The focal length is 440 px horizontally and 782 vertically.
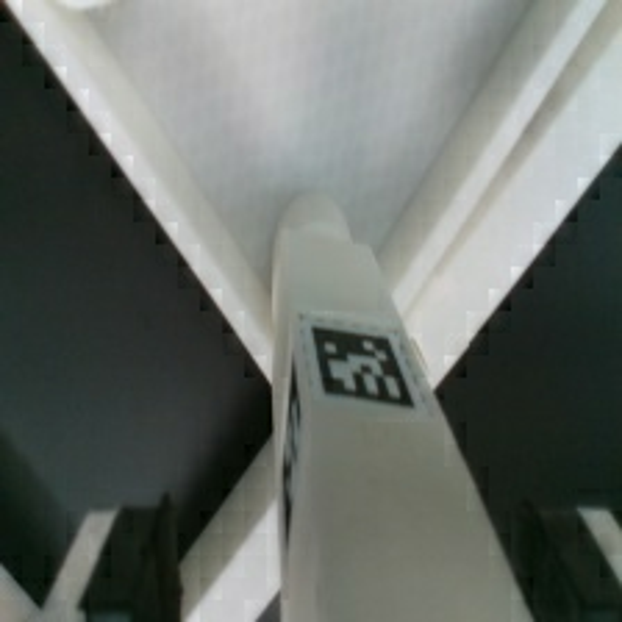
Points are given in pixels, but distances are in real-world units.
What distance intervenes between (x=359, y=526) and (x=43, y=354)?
162mm

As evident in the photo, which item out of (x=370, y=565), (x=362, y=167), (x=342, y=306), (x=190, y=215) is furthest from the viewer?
(x=362, y=167)

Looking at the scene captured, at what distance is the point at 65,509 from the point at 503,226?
196 mm

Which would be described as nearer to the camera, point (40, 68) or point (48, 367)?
point (40, 68)

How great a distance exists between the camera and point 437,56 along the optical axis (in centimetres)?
16.6

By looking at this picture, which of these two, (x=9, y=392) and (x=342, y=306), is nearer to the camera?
(x=342, y=306)

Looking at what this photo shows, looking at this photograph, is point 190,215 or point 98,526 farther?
point 190,215

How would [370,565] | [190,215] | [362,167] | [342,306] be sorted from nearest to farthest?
1. [370,565]
2. [342,306]
3. [190,215]
4. [362,167]

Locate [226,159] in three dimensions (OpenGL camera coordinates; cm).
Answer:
(-3.4, 3.1, -16.7)

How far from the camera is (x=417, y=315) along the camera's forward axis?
0.159 m

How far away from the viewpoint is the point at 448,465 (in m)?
0.083

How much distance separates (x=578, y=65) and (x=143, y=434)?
0.613 feet

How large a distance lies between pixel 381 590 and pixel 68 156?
0.153 m

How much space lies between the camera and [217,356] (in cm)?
18.7

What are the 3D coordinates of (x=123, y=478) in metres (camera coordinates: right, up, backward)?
(-0.086, -0.043, -0.197)

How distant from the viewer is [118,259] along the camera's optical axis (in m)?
0.174

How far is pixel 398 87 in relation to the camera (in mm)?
167

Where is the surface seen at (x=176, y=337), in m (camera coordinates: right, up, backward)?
(-0.058, -0.007, -0.184)

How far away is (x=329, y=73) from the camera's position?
164 mm

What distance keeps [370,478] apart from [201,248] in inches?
3.55

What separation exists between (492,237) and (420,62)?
4.6cm

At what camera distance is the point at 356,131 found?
0.169m

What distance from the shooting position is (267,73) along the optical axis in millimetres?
162
